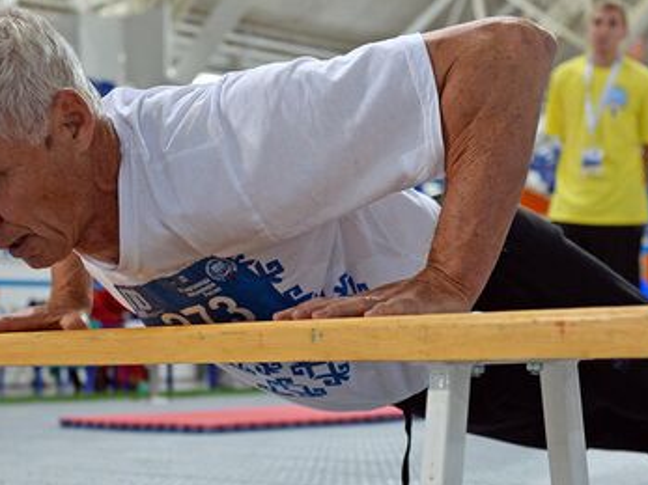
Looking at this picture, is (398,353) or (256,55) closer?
(398,353)

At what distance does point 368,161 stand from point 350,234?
0.22 m

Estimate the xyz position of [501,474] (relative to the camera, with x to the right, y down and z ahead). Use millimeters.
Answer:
(423, 554, 2697)

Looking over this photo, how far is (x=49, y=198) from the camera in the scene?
3.98 feet

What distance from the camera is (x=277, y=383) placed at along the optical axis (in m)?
1.45

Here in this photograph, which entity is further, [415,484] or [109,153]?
[415,484]

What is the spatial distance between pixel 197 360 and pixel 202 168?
0.29 metres

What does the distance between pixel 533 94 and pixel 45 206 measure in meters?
0.53

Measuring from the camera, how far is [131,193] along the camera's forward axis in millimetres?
1228

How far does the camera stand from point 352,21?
13741 millimetres

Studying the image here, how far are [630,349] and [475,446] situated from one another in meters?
2.73

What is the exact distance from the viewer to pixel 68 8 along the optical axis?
12.8m

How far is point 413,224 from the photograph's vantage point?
143 centimetres

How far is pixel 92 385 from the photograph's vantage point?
8.49 m

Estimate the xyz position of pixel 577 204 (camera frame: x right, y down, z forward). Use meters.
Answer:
(0.79, -0.12, 3.52)

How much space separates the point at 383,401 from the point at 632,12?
12413mm

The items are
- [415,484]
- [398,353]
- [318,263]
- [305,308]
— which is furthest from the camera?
[415,484]

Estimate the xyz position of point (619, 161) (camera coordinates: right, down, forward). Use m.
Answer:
(0.91, -0.25, 3.52)

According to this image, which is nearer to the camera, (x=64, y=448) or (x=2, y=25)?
(x=2, y=25)

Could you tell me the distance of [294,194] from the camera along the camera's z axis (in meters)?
1.20

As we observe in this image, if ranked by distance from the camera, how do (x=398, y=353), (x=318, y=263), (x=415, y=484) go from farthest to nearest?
(x=415, y=484), (x=318, y=263), (x=398, y=353)

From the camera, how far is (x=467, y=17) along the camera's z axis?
48.8 feet

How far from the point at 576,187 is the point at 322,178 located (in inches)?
98.5
